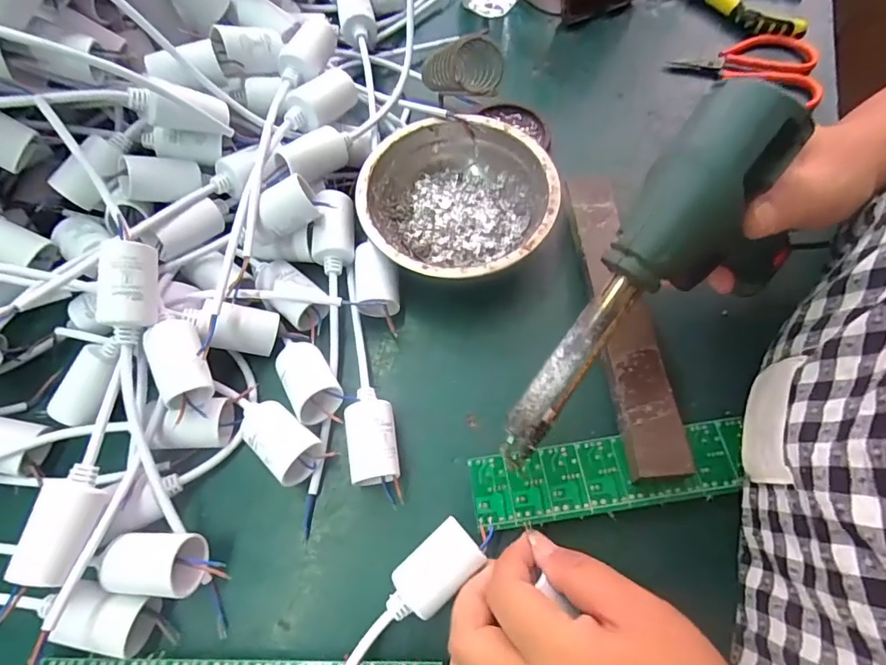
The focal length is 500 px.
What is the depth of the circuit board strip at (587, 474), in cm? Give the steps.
Endpoints: (472, 497), (741, 455)
Actual span ≈ 14.9 cm
Span in the image = √((741 - 472)² + (497 - 455)²) = 272 px
Distance from the camera = focal length · actual span / span in the image = 500 · 14.9 / 272 = 27.4 cm
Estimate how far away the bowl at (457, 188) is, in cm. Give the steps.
Endpoints: (354, 197), (561, 197)
Actual span ≈ 14.0 cm
Span in the image = 561 - 354 = 207 px
Distance from the camera = focal length · actual span / span in the image = 500 · 14.0 / 207 = 33.8 cm
